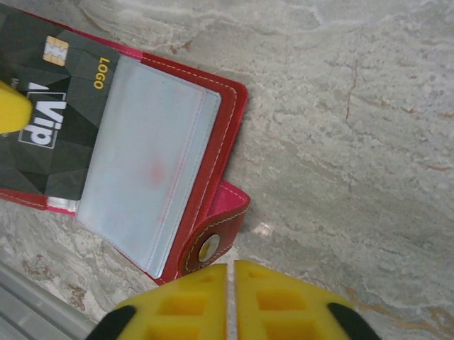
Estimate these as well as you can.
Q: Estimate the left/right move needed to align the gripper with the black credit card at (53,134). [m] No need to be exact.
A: left by 0.09 m
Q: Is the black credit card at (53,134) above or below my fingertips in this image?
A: above
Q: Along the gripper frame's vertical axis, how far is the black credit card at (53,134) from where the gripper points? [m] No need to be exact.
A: up by 0.03 m
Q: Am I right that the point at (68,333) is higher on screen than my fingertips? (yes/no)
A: no
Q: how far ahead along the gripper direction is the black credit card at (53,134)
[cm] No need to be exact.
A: 6 cm
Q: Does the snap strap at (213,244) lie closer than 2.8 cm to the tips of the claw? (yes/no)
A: yes
